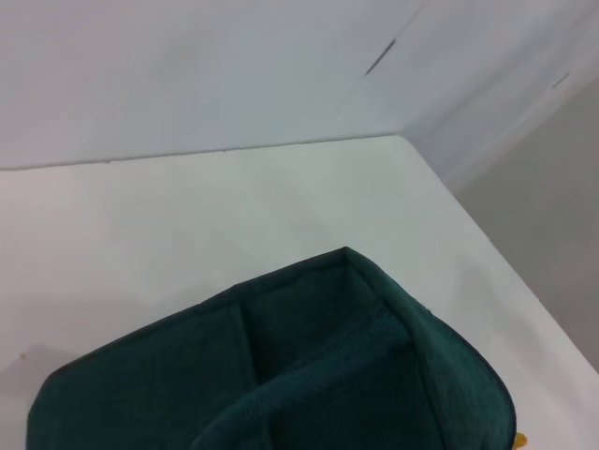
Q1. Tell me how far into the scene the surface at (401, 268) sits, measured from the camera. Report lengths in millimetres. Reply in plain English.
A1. The surface at (401, 268) appears at a camera distance of 609 millimetres.

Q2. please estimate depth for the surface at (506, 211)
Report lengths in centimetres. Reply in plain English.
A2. The camera sees the surface at (506, 211) at a depth of 155.4 centimetres.

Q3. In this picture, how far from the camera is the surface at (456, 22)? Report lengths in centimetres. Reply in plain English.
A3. The surface at (456, 22) is at a depth of 58.4 centimetres.

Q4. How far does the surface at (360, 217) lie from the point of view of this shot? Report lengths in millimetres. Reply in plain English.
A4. The z-distance from the camera to the surface at (360, 217) is 620 millimetres.

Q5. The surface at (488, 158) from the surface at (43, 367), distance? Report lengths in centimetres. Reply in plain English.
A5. From the surface at (488, 158) to the surface at (43, 367) it is 128.3 centimetres.

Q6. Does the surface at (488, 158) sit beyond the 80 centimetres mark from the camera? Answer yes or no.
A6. yes

